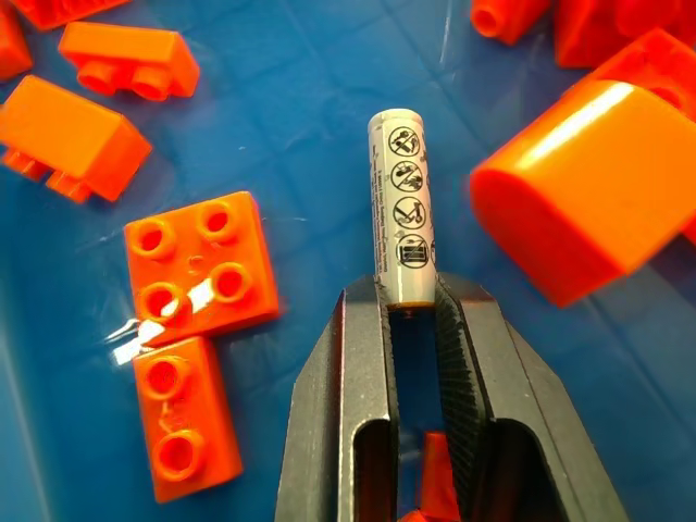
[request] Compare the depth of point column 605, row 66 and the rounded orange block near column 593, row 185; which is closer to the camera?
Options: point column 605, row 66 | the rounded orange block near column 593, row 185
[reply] the rounded orange block near column 593, row 185
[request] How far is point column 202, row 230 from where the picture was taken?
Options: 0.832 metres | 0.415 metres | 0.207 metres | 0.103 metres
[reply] 0.103 metres
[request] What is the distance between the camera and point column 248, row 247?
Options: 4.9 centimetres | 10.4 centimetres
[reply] 10.4 centimetres
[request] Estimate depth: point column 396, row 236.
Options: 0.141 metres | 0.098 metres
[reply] 0.098 metres
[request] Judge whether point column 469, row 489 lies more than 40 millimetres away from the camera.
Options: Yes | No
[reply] Yes
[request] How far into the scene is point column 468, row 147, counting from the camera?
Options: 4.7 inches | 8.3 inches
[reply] 4.7 inches
